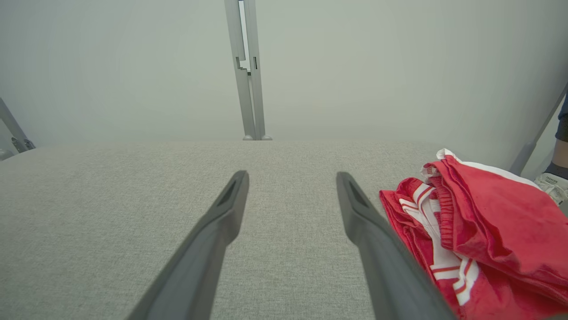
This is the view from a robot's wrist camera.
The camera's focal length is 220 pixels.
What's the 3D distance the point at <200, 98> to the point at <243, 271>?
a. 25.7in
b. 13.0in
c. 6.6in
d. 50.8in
a. 25.7in
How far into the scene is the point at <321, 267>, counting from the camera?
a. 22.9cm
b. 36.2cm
a. 22.9cm
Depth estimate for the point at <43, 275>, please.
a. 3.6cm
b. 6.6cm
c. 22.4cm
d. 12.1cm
c. 22.4cm
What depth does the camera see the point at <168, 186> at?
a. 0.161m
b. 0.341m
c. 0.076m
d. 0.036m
b. 0.341m
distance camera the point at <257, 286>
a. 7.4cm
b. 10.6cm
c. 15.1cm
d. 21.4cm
d. 21.4cm
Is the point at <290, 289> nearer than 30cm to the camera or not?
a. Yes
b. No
a. Yes
